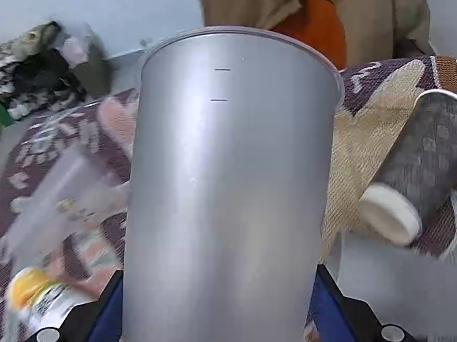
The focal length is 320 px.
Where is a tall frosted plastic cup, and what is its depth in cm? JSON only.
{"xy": [218, 238], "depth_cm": 8.6}
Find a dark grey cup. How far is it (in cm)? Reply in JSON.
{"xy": [424, 163], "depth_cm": 23.7}
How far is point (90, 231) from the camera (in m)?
0.366
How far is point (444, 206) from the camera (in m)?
0.272
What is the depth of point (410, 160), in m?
0.242
